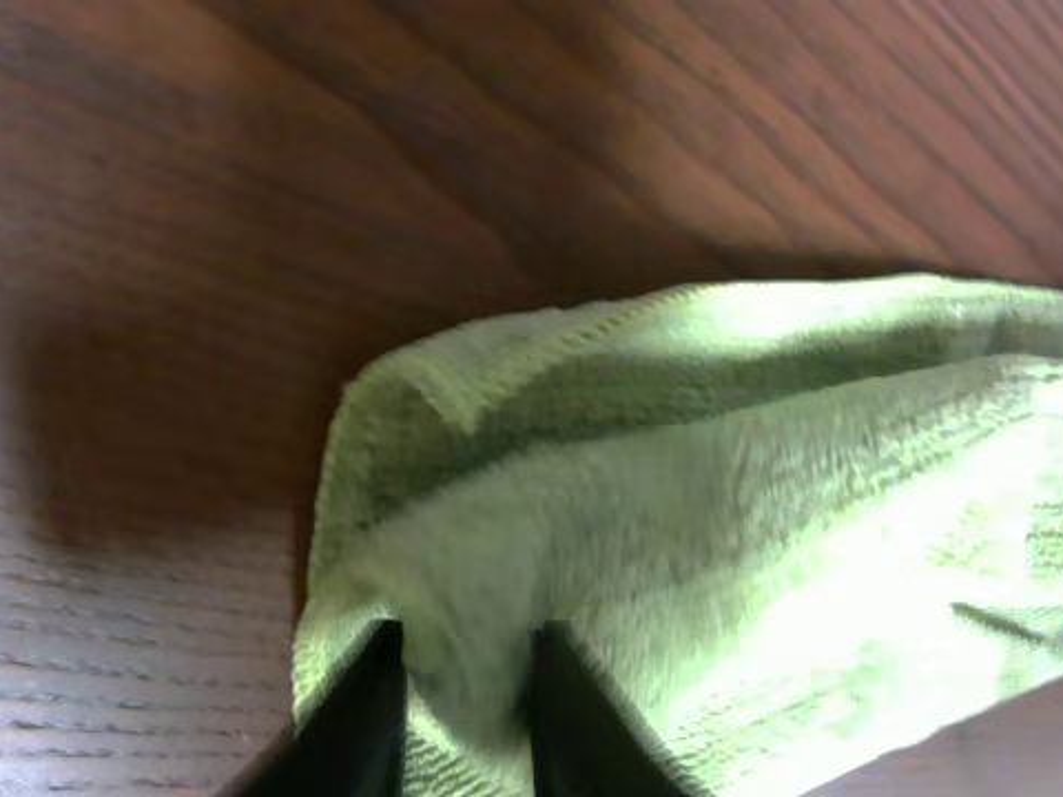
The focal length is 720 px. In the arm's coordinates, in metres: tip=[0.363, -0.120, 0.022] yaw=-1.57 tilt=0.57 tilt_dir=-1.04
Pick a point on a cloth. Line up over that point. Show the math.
Cloth: at (802, 479)
Spot straight below the gripper: (454, 654)
Error right in the image ≈ 0.081 m
Error up in the image ≈ 0.011 m
Image right, in the arm's axes = (cos(yaw), sin(yaw)) = (cos(-1.57), sin(-1.57)) = (0.001, -1.000)
Image up, in the arm's axes = (-sin(yaw), cos(yaw)) = (1.000, 0.001)
Move = error right × image right + error up × image up = 0.081 × (0.001, -1.000) + 0.011 × (1.000, 0.001) = (0.011, -0.081) m
New position = tip + move = (0.363, -0.120) + (0.011, -0.081) = (0.374, -0.201) m
Distance to move = √(0.011² + (-0.081)²) = 0.082 m
Already lined up (within 0.02 m)? 0.082 ≥ 0.02, so no
